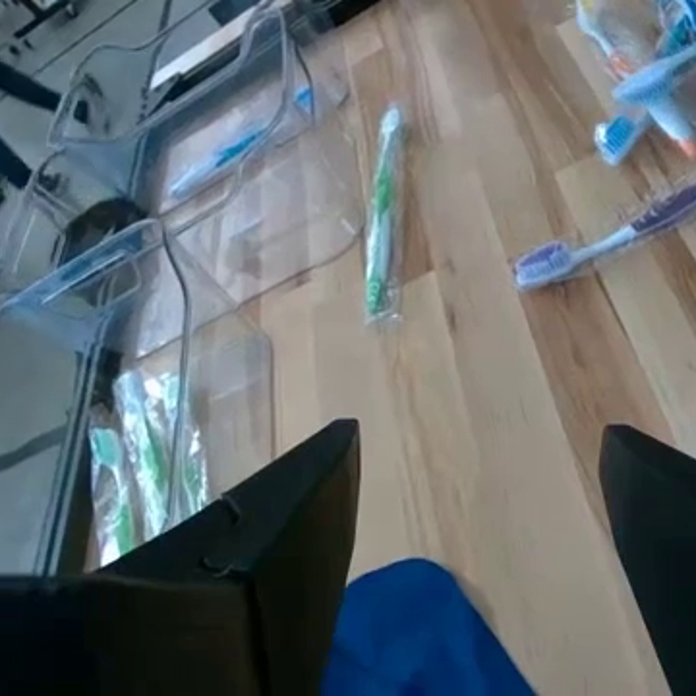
**Question:** in gripper-cam coordinates, is the blue cloth at pixel (418,646) an up move or a down move?
a: down
b: up
**Answer:** a: down

**Question:** Would a 0.35 m advance of the TCP along its approach vector fall short of the toothbrush at pixel (551,261)?
a: Yes
b: No
**Answer:** b: No

**Question:** Lateral offset, tool tip to the blue cloth at pixel (418,646)?
**Answer:** Left 0.015 m.

**Question:** For alignment with the toothbrush at pixel (551,261), what lateral step should the arm take?
a: left 0.055 m
b: right 0.055 m
**Answer:** b: right 0.055 m

